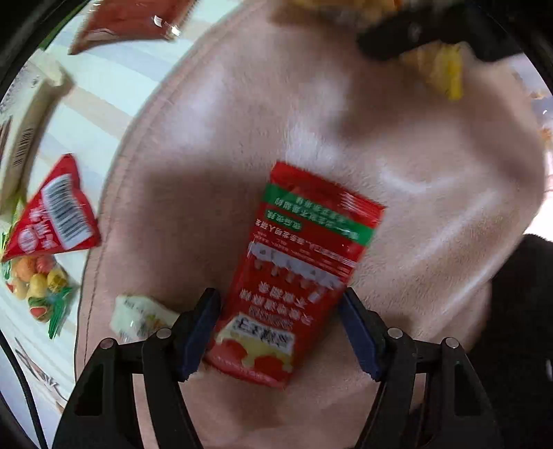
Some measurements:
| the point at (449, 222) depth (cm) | 9.7 |
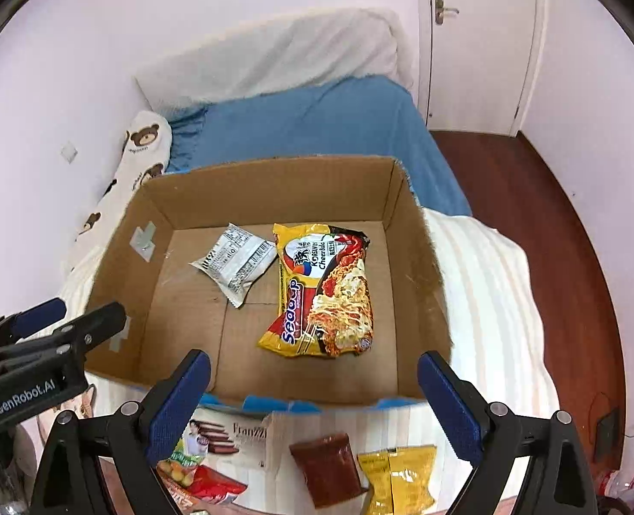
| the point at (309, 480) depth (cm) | 20.6 |
